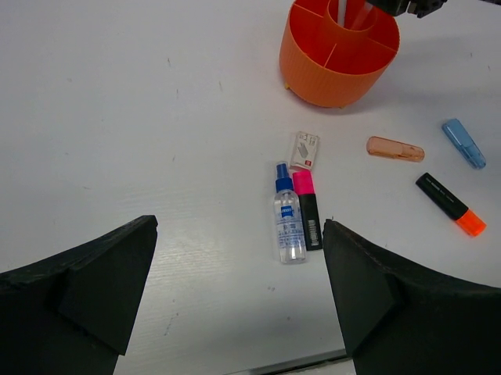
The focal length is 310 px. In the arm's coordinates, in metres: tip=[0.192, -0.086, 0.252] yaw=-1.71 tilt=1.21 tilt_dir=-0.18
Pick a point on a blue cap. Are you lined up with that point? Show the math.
Blue cap: pixel (284, 181)
Spot straight below the gripper: (223, 266)
Error right in the picture ≈ 0.074 m
Error up in the picture ≈ 0.106 m
Picture right, in the arm's axes = (cos(yaw), sin(yaw)) = (cos(-1.71), sin(-1.71)) = (-0.139, -0.990)
Picture up, in the arm's axes = (-sin(yaw), cos(yaw)) = (0.990, -0.139)
Move = error right · picture right + error up · picture up = 0.074 · (-0.139, -0.990) + 0.106 · (0.990, -0.139) = (0.095, -0.088) m
Target = tip + move = (0.192, -0.086) + (0.095, -0.088) = (0.287, -0.174) m
Length of the move = √(0.095² + (-0.088)²) = 0.129 m
Lined up (within 0.02 m)? 0.129 ≥ 0.02, so no
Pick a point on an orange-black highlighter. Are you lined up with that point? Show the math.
Orange-black highlighter: pixel (456, 210)
Spot straight below the gripper: (223, 266)
Error right in the picture ≈ 0.315 m
Error up in the picture ≈ 0.078 m
Picture right, in the arm's axes = (cos(yaw), sin(yaw)) = (cos(-1.71), sin(-1.71)) = (-0.139, -0.990)
Picture up, in the arm's axes = (-sin(yaw), cos(yaw)) = (0.990, -0.139)
Move = error right · picture right + error up · picture up = 0.315 · (-0.139, -0.990) + 0.078 · (0.990, -0.139) = (0.033, -0.323) m
Target = tip + move = (0.192, -0.086) + (0.033, -0.323) = (0.225, -0.409) m
Length of the move = √(0.033² + (-0.323)²) = 0.325 m
Lined up (within 0.02 m)? 0.325 ≥ 0.02, so no
